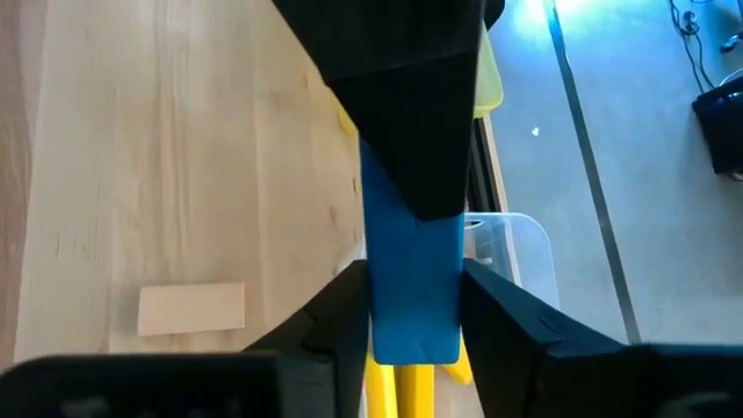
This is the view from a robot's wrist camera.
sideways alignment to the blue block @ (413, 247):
2 millimetres left
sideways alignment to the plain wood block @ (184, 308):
132 millimetres left
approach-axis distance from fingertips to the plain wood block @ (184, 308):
101 millimetres
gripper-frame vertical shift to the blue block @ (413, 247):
15 millimetres up
